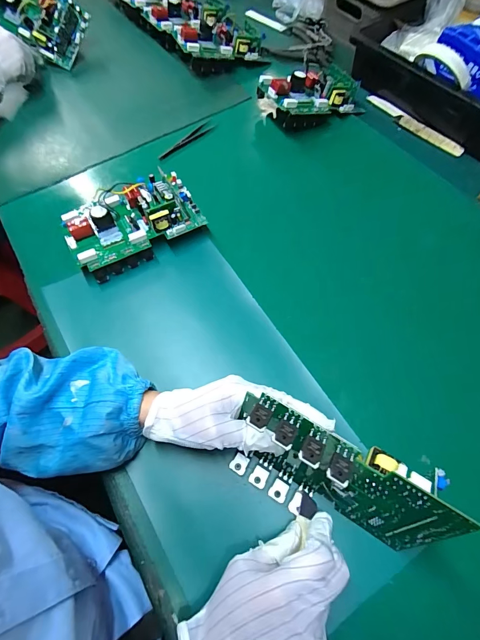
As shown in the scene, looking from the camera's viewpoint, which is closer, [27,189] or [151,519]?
[151,519]

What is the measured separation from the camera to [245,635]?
9.05 inches

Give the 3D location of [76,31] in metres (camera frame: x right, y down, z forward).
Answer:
(-0.323, -0.570, 0.644)

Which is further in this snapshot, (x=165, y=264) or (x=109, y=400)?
(x=165, y=264)

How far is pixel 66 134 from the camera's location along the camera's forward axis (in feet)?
1.89

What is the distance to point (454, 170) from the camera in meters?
0.54

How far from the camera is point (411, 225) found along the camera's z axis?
0.59 meters

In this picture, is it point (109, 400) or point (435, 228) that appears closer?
point (109, 400)

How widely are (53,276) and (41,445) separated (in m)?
0.23

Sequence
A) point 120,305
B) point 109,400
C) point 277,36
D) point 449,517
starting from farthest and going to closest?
point 277,36, point 120,305, point 109,400, point 449,517

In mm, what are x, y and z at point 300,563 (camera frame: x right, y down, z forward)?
(46, 184, 246)

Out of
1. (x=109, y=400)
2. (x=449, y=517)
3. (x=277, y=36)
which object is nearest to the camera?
(x=449, y=517)

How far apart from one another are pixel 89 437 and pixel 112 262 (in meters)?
0.23

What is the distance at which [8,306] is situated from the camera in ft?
4.63

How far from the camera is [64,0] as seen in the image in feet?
2.15

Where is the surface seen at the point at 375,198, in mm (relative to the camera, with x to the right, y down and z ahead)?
(254, -227, 611)

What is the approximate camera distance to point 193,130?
577mm

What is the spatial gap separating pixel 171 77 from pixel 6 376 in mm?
667

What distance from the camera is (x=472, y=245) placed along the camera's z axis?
0.54 m

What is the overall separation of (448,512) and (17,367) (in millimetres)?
389

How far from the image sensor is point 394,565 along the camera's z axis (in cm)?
29.5

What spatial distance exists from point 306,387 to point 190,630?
236 mm

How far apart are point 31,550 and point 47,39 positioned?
86.9cm
